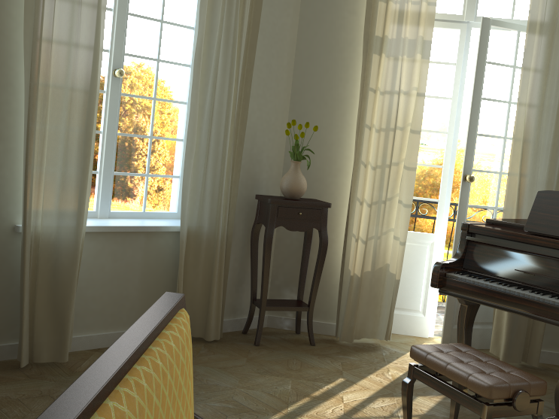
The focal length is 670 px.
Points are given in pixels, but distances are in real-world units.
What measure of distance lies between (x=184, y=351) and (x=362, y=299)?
154 inches

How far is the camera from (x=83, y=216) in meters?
4.09

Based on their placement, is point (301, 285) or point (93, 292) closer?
point (93, 292)

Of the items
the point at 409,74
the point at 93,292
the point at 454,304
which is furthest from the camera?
the point at 454,304

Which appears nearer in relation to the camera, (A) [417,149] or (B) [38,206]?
(B) [38,206]

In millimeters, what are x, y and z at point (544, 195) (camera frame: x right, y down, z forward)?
(1576, -87, 4056)

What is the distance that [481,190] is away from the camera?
5529mm

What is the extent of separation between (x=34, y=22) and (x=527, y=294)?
3184mm

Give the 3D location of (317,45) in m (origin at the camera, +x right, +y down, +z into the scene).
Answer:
(0.30, -1.33, 5.40)

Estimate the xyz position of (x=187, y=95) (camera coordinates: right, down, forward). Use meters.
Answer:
(-0.72, -0.89, 5.15)

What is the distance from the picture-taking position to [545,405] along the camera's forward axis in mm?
4536

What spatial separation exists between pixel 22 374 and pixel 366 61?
3340mm

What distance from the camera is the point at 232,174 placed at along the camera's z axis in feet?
16.4

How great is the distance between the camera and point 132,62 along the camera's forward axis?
4.80 metres

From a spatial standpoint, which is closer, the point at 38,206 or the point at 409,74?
the point at 38,206

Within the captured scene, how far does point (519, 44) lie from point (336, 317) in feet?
8.77

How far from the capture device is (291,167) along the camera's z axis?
5.14 m

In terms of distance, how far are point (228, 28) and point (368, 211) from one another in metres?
1.77

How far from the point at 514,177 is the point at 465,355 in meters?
2.22

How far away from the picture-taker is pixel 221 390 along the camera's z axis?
13.5ft

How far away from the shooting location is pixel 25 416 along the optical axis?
3418mm

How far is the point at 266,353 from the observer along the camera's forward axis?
194 inches

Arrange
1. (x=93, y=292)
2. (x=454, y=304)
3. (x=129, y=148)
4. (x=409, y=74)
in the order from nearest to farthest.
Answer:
(x=93, y=292), (x=129, y=148), (x=409, y=74), (x=454, y=304)
